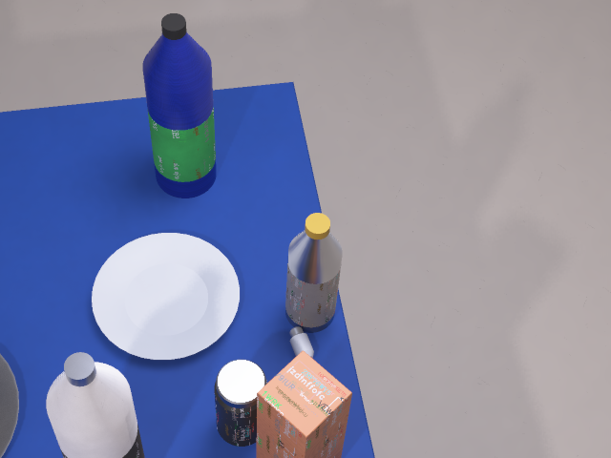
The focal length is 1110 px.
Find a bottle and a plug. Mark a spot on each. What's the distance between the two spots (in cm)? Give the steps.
Bottle: pixel (93, 411), depth ≈ 111.8 cm
Plug: pixel (301, 342), depth ≈ 143.9 cm
Difference across the image ≈ 21.2 cm
Depth difference = 143.9 - 111.8 = 32.1 cm
Straight-line distance = √(difference across the image² + depth difference²) = √(21.2² + 32.1²) = 38.5 cm
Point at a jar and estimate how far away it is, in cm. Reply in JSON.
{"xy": [238, 401], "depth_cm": 127.8}
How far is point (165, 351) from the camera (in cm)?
143.4
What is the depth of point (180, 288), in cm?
149.9
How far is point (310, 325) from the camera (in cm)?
145.7
